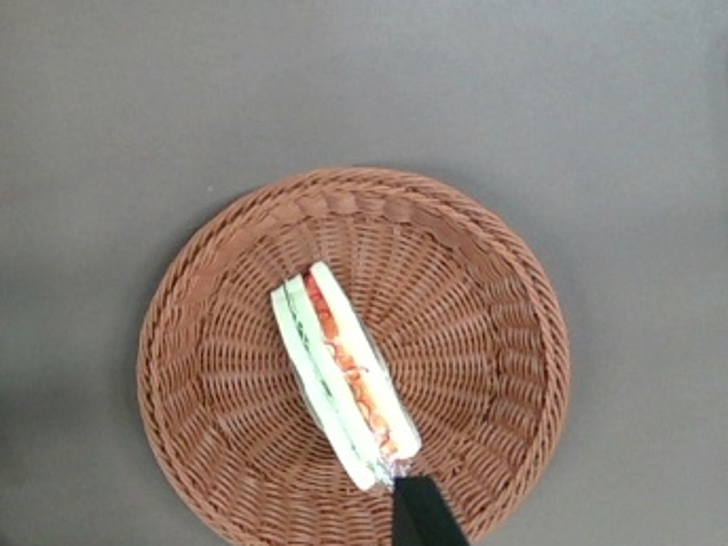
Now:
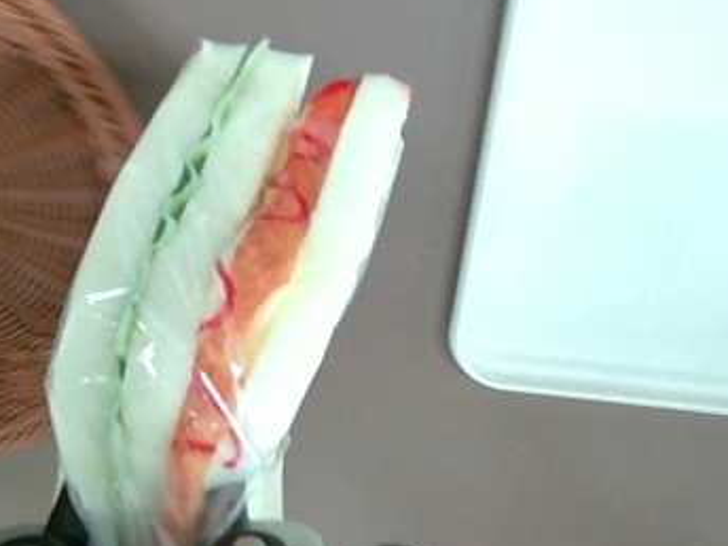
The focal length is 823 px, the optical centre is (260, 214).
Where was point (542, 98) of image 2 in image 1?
out of view
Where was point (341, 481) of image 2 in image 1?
[727, 490]
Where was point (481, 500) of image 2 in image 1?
out of view
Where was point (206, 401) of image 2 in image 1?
out of view
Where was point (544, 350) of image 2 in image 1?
out of view
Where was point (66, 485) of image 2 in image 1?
on the gripper
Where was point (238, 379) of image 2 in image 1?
out of view
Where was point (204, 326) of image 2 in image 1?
out of view
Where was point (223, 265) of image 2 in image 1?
out of view
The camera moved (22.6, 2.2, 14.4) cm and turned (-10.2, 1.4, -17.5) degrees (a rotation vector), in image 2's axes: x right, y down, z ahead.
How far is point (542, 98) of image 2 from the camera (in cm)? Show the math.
In image 1: out of view, so can't triangulate
Depth ≈ 43.1 cm
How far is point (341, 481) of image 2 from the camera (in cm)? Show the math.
In image 1: (727, 490)
Lens distortion: small
Without the rotation = (727, 490) rotated by (10.2, -1.4, 17.5) degrees = (601, 449)
Shift in x = 601 − 341 = 260 px
Pixels from centre = 601 − 260 = 341 px
Depth = (focal length × move right − pixels from centre × move ahead) / shift = (823 × 22.6 − 341 × 14.4) / 260 = (18599.8 − 4910.4) / 260 = 13689.4 / 260 = 52.7 cm
